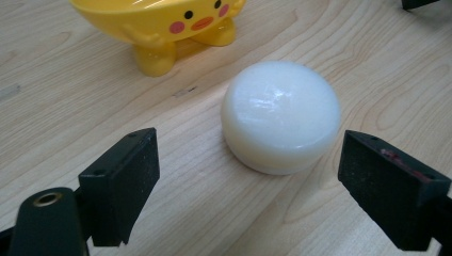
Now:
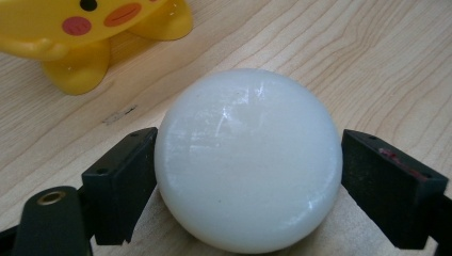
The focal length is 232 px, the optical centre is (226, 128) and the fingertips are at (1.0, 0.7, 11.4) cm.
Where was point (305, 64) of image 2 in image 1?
[315, 69]
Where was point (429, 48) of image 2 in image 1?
[405, 65]
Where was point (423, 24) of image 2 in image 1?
[402, 48]
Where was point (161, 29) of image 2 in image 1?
[214, 37]
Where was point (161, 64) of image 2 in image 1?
[213, 61]
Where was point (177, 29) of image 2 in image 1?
[224, 38]
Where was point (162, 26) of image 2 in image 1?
[214, 35]
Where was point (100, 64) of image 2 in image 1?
[172, 57]
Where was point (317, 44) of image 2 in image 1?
[324, 56]
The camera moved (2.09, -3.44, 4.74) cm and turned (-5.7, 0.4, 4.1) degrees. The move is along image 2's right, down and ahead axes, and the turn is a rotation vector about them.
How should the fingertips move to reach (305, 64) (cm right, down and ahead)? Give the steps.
Same point in image 1: (315, 69)
Lens distortion: small
Without the rotation = (315, 69) rotated by (5.7, -0.4, -4.1) degrees = (311, 37)
Shift in y = 37 - 64 = -27 px
Pixels from centre = 37 - 128 = -91 px
Depth = (focal length * move down - pixels from centre * move ahead) / shift = (232 * (-3.44) - (-91) * 4.74) / (-27) = (-798.08 - (-431.34)) / (-27) = -366.74 / (-27) = 13.6 cm
Right of the camera = (x - centre x) * depth / focal length = (305 - 226) * 13.6 / 232 = 4.6 cm
Down from the camera = (y - centre y) * depth / focal length = (64 - 128) * 13.6 / 232 = -3.8 cm
Offset = (right, down, depth) - fingertips = (4.6, -3.8, 13.6) - (1.0, 0.7, 11.4) = (3.6, -4.5, 2.2) cm
Would the fingertips close on that exact spot? no
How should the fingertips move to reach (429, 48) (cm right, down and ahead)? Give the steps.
Same point in image 1: (405, 65)
Lens distortion: small
Without the rotation = (405, 65) rotated by (5.7, -0.4, -4.1) degrees = (403, 27)
Shift in x = 403 - 429 = -26 px
Pixels from centre = 403 - 226 = 177 px
Depth = (focal length * move right - pixels from centre * move ahead) / shift = (232 * 2.09 - 177 * 4.74) / (-26) = (484.88 - 838.98) / (-26) = -354.1 / (-26) = 13.6 cm
Right of the camera = (x - centre x) * depth / focal length = (429 - 226) * 13.6 / 232 = 11.9 cm
Down from the camera = (y - centre y) * depth / focal length = (48 - 128) * 13.6 / 232 = -4.7 cm
Offset = (right, down, depth) - fingertips = (11.9, -4.7, 13.6) - (1.0, 0.7, 11.4) = (10.9, -5.4, 2.2) cm
Would the fingertips close on that exact spot? no
